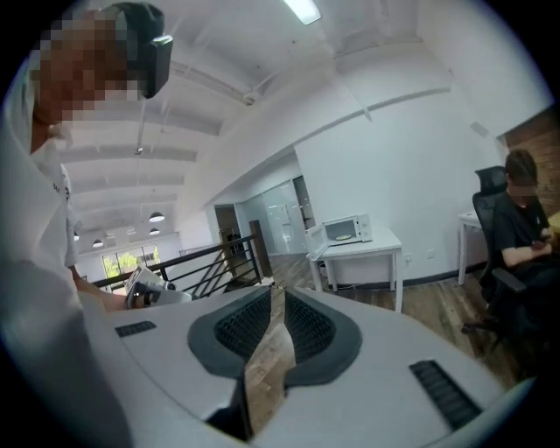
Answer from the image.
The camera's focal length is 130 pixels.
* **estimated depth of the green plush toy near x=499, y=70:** Not visible.
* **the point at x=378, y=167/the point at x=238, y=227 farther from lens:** The point at x=238, y=227.
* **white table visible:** Yes.
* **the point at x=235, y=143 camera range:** 2.51 meters.
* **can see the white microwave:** Yes.
